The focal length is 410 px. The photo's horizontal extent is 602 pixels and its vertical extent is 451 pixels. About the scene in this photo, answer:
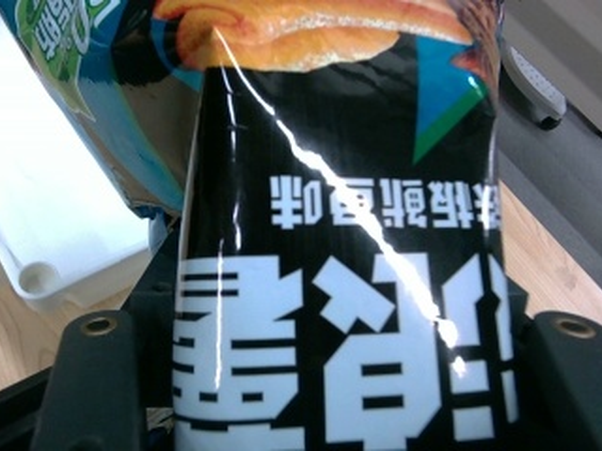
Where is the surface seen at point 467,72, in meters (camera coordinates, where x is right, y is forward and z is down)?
(0.026, 0.067, -0.024)

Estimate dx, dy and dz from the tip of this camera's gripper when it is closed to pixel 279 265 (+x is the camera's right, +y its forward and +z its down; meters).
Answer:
(-0.004, -0.053, -0.001)

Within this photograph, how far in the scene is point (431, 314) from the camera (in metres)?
0.063

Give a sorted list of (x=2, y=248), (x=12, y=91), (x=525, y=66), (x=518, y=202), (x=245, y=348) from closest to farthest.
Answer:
(x=245, y=348) → (x=2, y=248) → (x=12, y=91) → (x=518, y=202) → (x=525, y=66)

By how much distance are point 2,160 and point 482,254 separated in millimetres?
329

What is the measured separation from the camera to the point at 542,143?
169.8 centimetres

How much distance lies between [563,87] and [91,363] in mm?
1487

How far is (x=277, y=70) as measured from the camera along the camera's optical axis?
6.0 cm

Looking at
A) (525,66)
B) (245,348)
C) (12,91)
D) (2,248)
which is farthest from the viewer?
(525,66)

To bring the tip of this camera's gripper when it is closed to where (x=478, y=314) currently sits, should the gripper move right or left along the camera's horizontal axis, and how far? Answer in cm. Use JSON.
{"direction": "right", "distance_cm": 2.6}

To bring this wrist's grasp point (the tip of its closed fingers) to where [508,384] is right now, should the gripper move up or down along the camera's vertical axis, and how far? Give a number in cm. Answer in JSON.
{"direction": "down", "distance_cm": 1.8}

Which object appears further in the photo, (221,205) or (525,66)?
(525,66)

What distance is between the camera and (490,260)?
6.6 centimetres

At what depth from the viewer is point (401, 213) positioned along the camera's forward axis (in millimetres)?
64

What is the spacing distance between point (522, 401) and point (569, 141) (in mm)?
2054

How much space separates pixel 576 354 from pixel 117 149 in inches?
3.66

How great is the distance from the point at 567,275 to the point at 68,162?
19.11 inches

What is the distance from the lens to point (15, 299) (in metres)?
0.244

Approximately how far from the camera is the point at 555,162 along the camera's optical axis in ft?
5.466

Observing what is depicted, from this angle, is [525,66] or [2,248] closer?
[2,248]

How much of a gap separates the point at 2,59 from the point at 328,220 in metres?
0.384

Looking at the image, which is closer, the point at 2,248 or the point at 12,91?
the point at 2,248

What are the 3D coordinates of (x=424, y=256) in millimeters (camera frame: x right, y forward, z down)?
(19, 64, 5)

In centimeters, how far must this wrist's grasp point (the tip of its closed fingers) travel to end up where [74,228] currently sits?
22.9

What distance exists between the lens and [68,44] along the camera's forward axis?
0.074 m

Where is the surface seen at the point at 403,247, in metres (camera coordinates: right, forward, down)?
(0.015, 0.063, 0.003)

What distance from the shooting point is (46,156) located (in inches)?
11.53
